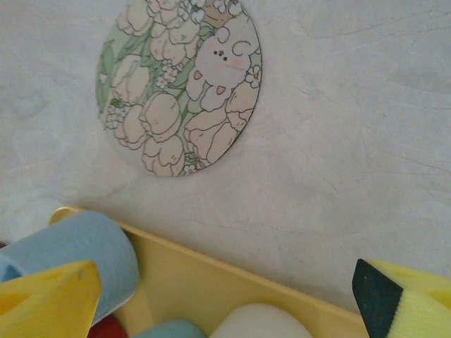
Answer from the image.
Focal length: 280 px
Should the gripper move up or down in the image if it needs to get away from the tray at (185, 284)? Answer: up
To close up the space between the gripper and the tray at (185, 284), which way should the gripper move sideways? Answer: left
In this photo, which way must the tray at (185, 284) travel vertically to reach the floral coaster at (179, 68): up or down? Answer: up
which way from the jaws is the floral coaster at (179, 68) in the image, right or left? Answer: left
